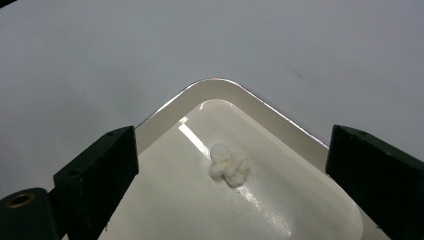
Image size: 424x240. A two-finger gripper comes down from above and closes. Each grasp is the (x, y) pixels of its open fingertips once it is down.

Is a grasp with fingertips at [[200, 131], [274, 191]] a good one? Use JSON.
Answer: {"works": true}

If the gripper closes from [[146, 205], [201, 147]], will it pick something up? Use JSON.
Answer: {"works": false, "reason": "misses"}

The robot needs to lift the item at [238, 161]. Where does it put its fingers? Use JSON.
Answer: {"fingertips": [[202, 191], [249, 143]]}

